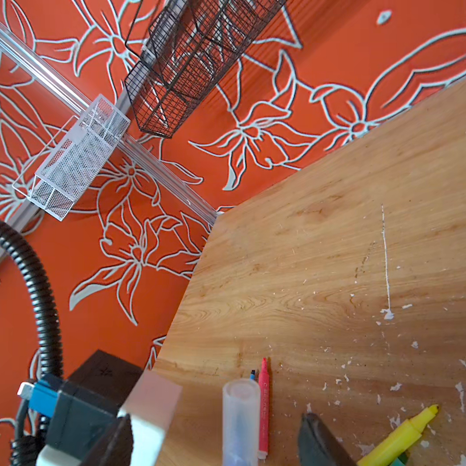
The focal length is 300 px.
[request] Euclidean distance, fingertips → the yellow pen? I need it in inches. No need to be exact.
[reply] ~10 in.
